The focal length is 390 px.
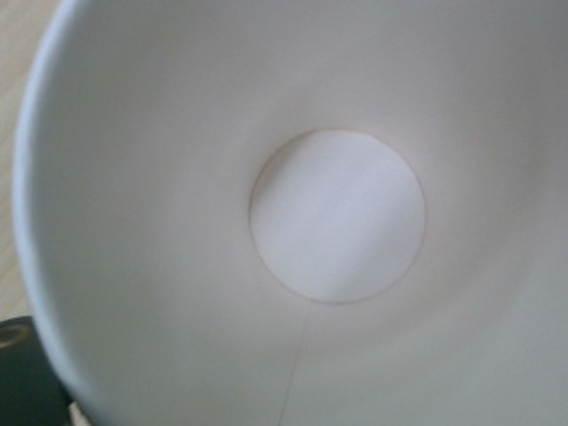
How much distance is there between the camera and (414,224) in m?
0.139

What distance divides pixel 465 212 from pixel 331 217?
0.149ft

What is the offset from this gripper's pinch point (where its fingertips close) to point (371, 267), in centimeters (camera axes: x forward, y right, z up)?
(2.7, 1.9, -1.3)

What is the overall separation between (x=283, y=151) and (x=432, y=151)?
2.05 inches

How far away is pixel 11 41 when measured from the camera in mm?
150

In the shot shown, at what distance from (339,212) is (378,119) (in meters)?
0.035

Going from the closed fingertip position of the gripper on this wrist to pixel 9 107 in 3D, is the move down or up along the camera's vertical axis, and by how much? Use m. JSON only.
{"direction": "up", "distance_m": 0.047}

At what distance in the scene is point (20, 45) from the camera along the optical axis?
5.89 inches

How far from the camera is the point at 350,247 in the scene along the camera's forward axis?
14.0 cm

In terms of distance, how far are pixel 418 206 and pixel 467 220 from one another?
0.021 metres

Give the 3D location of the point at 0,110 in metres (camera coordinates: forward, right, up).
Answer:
(0.148, -0.109, 0.039)

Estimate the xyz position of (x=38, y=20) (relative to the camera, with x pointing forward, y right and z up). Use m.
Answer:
(0.150, -0.096, 0.075)

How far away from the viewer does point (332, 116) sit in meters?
0.134

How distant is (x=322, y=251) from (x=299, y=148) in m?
0.039

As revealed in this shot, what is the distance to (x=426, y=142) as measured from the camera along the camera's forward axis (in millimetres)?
128

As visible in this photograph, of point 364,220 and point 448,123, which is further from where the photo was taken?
point 364,220

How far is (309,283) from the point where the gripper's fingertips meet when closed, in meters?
0.034

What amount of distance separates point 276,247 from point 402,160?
2.22 inches

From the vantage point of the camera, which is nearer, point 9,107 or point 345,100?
point 345,100

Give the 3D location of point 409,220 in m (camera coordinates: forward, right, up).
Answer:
(0.139, 0.045, -0.003)

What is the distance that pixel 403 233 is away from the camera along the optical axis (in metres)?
0.139

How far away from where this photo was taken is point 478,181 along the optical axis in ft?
0.386

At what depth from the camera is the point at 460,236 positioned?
0.401ft
